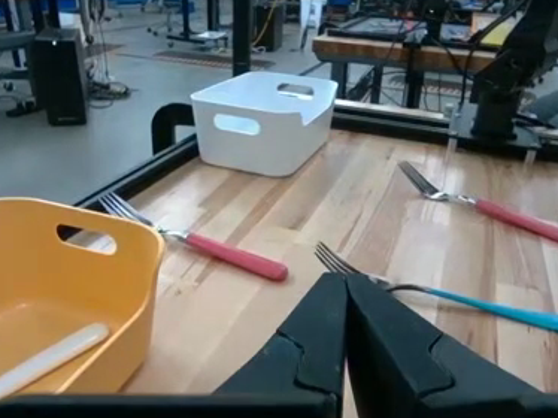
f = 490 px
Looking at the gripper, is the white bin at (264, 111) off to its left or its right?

left

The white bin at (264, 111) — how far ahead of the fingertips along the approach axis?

approx. 437 millimetres

